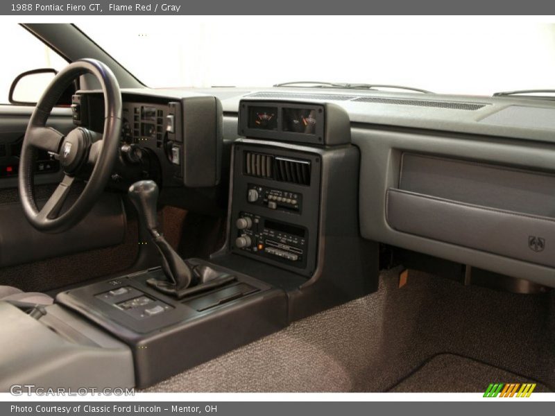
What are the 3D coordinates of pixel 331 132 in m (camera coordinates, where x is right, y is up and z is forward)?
(0.14, 0.20, 1.50)

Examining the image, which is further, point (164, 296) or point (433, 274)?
point (433, 274)

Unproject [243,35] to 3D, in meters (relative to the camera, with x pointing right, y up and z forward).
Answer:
(-0.26, 1.32, 4.41)

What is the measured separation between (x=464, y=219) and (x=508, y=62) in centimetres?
168

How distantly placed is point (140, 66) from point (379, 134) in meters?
3.94

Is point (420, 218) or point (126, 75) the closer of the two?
point (420, 218)

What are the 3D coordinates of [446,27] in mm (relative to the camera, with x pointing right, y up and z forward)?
(865, 926, 2957)

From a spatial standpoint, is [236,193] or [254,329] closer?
[254,329]

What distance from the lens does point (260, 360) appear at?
140 cm

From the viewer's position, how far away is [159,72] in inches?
208

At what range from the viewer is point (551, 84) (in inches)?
103

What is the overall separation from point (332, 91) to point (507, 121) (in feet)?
3.07

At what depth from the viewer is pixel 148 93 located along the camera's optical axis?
1.72 m

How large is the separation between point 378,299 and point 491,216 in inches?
21.1

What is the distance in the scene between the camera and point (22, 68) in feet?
14.8

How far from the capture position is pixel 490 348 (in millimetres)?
2021

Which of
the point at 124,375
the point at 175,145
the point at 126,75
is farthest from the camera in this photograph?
the point at 126,75

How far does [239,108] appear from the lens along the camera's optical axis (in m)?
1.70

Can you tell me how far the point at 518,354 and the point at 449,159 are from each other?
93 centimetres

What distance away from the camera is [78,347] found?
3.68 ft

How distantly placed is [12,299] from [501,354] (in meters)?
1.58

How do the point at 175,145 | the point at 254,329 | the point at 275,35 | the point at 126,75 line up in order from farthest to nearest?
the point at 275,35 → the point at 126,75 → the point at 175,145 → the point at 254,329

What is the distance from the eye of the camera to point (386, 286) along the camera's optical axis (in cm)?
181
